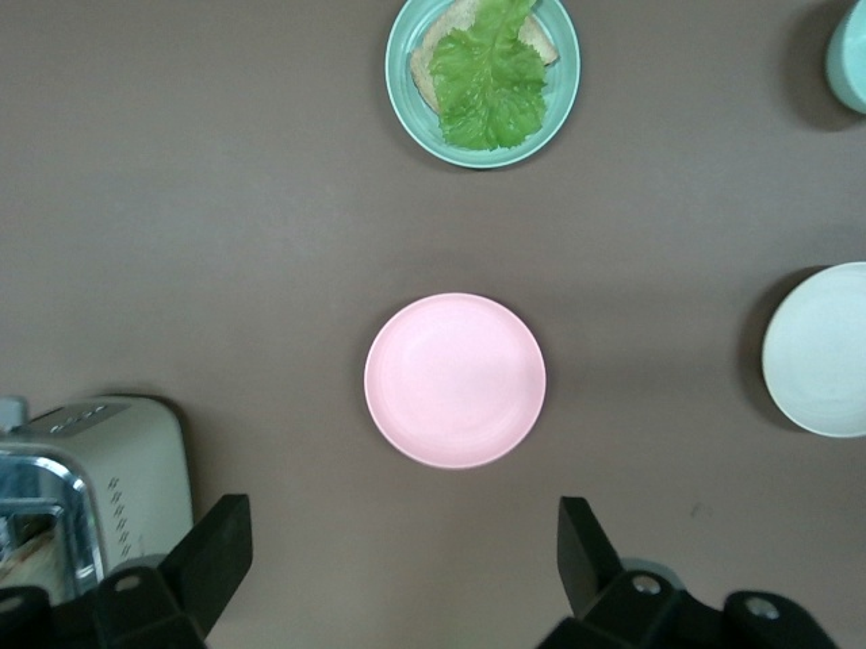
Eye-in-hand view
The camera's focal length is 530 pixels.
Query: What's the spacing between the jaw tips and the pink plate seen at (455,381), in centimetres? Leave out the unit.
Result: 44.4
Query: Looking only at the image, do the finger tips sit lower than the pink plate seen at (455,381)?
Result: yes
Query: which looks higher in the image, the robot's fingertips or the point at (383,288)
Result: the point at (383,288)
